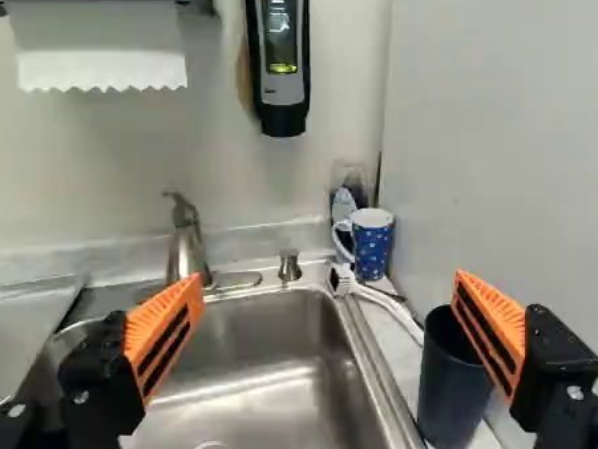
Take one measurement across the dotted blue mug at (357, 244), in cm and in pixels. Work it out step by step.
Real size: about 12.6 cm
Edge pixels: (335, 244), (391, 244)
Size in the image = 391 - 335 = 56 px
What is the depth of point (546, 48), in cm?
29.3
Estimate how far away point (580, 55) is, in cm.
26.4
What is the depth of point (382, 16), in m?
0.638
